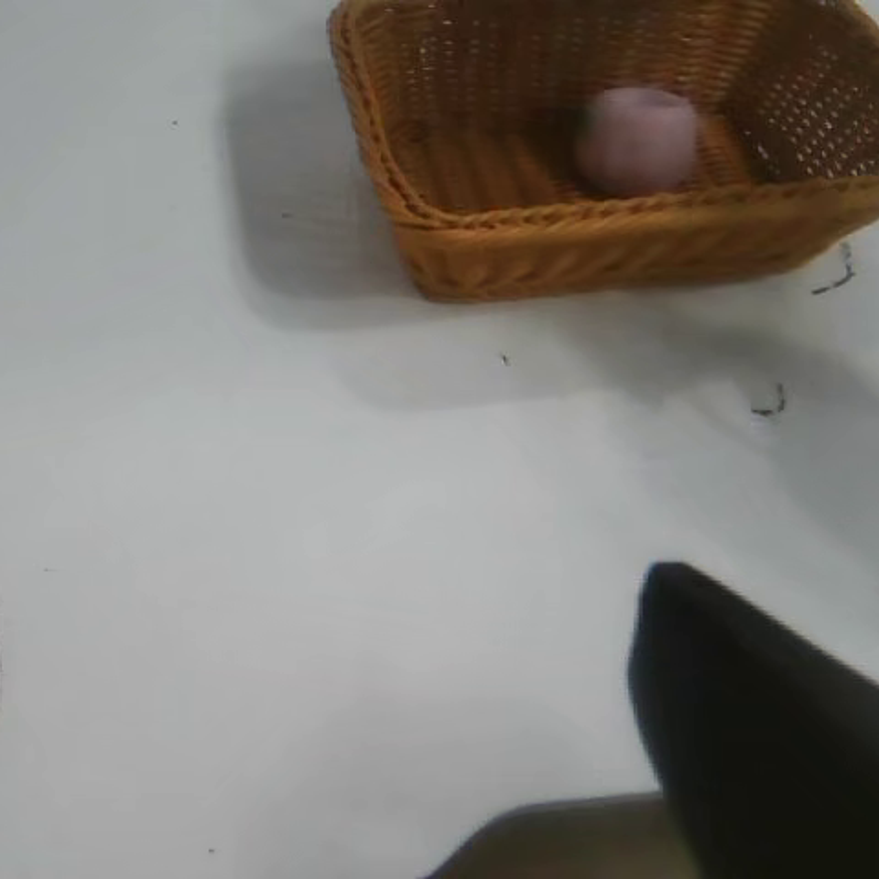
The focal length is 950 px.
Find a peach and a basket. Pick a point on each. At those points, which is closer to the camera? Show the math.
Peach: pixel (640, 138), depth: about 44.7 cm
Basket: pixel (531, 257), depth: about 39.7 cm
Depths: 39.7 < 44.7
Answer: basket
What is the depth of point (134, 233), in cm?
46.3
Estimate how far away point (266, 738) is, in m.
0.322
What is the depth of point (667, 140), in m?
0.446
